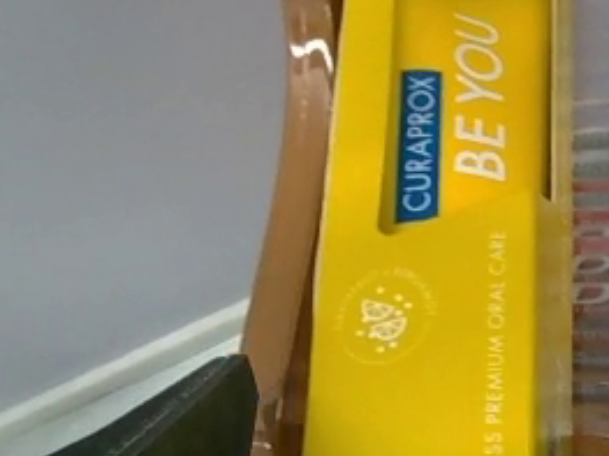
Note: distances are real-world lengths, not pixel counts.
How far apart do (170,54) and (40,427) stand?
19.9cm

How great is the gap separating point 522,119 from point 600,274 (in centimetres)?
11.3

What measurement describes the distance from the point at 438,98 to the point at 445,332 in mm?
44

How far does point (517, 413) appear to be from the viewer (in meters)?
0.134

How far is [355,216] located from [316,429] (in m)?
0.037

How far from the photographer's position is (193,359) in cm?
38.6

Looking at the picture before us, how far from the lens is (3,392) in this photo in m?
0.405

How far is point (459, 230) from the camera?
0.150 m

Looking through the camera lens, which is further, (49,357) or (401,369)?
(49,357)

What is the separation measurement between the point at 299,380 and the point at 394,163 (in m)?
0.042

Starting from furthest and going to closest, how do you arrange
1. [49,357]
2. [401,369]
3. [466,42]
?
[49,357], [466,42], [401,369]

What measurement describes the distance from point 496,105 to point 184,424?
0.261 feet

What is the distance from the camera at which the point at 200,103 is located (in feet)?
0.964

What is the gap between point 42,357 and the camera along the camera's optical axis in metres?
0.393

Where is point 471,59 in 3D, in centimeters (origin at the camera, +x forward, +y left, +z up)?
(16.6, -3.1, 3.1)

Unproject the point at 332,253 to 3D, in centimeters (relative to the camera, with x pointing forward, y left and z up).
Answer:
(15.8, -0.5, -0.4)

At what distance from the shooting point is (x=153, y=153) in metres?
0.309

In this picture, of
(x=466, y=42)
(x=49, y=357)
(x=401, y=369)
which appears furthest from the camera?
(x=49, y=357)

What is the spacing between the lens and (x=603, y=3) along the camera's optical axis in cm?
20.5

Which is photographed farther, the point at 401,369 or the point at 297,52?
the point at 297,52

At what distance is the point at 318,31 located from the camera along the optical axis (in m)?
0.182

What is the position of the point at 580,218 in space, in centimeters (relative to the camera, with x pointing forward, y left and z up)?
(26.7, -8.4, 0.3)
